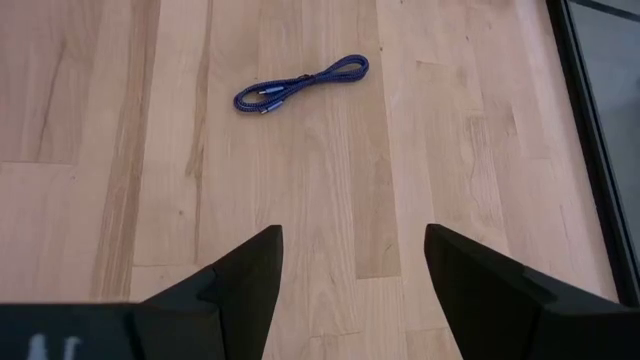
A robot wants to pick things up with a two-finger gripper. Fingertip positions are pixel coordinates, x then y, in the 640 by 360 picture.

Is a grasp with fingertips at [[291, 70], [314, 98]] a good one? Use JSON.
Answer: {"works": true}

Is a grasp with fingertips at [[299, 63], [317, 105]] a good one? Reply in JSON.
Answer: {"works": true}

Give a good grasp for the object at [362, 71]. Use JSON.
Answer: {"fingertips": [[298, 71], [313, 98]]}

